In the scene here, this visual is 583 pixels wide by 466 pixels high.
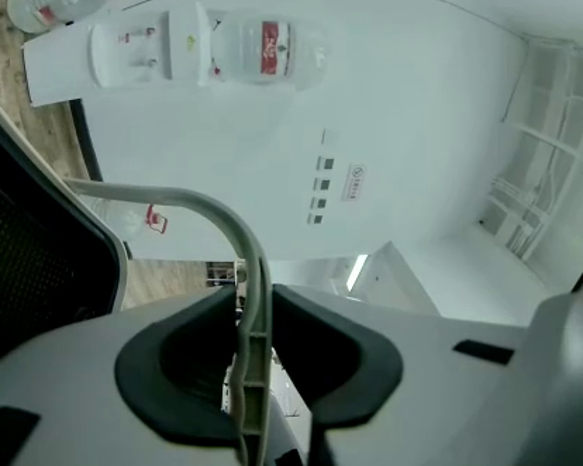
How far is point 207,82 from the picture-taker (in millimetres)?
589

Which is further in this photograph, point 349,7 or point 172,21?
point 349,7

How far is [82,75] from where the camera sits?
1.248ft

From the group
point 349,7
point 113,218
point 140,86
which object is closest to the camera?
point 140,86

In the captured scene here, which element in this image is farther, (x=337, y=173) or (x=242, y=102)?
(x=337, y=173)

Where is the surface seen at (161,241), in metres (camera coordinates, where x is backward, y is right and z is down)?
(-1.238, -0.842, 0.082)

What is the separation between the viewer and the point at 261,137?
0.937 metres

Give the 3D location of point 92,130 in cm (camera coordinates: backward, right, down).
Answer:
(-70.3, -100.8, -48.8)

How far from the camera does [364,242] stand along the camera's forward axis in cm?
160.0

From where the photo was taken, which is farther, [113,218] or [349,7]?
[113,218]

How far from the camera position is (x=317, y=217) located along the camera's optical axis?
52.79 inches

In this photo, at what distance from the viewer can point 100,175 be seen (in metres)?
0.870

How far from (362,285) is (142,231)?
3783mm

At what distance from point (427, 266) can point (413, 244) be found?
25.8 centimetres

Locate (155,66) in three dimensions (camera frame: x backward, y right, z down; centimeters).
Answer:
(-45.4, -42.3, -52.2)

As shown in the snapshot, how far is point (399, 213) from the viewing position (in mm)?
1473

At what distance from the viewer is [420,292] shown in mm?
1335

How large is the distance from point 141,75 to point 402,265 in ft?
6.024

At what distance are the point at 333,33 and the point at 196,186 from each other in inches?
39.79

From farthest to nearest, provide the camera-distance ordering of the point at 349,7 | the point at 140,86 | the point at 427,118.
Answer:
1. the point at 427,118
2. the point at 349,7
3. the point at 140,86

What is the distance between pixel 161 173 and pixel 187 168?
0.158 metres

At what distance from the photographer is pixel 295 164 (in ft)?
3.509

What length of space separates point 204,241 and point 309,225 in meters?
0.678
